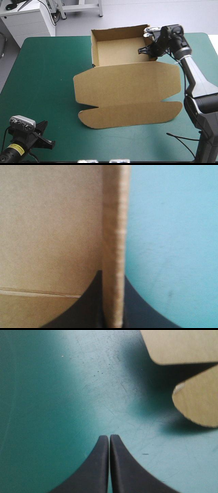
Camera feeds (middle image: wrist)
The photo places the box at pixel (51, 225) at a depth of 7.3 inches.
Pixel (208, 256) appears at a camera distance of 10.5 inches.
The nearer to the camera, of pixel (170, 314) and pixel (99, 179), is pixel (99, 179).
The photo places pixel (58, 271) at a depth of 7.6 inches.
